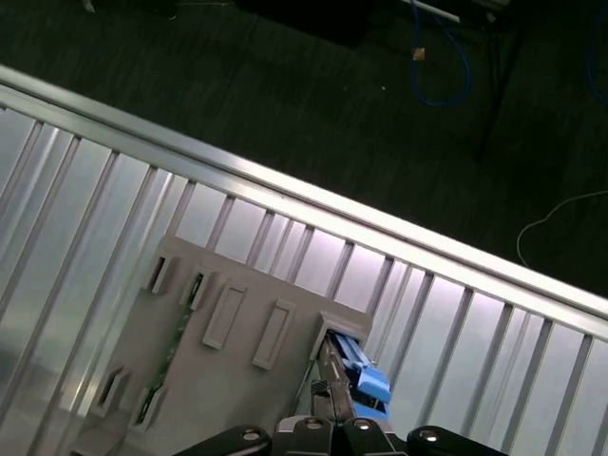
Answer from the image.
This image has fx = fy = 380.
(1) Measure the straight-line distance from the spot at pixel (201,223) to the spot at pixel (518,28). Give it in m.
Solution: 1.133 m
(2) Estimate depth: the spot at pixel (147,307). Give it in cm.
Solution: 33.6 cm
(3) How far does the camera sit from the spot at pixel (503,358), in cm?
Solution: 34.4 cm
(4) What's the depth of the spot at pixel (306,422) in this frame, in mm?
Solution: 112 mm
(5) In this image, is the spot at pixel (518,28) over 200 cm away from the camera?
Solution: Nope
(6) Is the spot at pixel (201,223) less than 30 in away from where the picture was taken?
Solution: Yep
